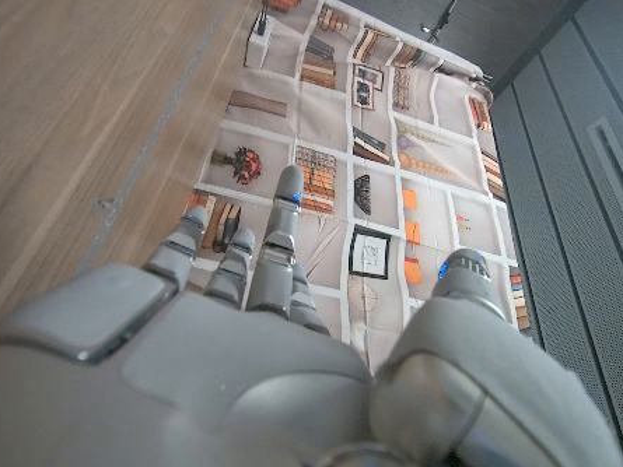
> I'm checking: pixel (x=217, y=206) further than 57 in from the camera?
no
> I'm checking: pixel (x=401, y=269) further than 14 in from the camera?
yes
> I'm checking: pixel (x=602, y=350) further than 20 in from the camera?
yes
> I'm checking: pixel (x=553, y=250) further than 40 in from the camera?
yes
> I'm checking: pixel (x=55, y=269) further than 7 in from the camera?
yes
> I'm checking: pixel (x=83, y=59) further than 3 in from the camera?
yes
